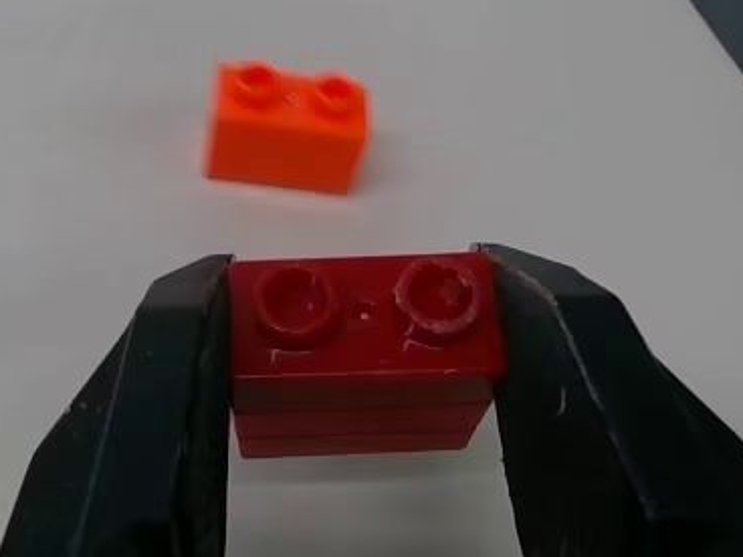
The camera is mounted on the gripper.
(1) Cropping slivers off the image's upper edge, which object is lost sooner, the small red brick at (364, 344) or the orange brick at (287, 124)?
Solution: the orange brick
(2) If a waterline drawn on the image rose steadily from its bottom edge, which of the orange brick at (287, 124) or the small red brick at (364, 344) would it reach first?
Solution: the small red brick
